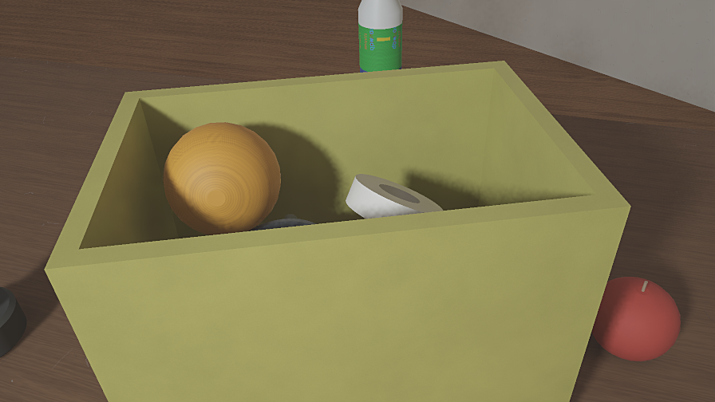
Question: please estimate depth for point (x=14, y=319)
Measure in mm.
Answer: 516 mm

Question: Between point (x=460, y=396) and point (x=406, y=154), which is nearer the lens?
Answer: point (x=460, y=396)

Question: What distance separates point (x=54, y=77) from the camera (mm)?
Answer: 1013 mm

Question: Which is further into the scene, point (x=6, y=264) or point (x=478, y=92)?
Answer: point (x=6, y=264)

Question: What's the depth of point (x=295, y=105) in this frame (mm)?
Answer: 449 mm

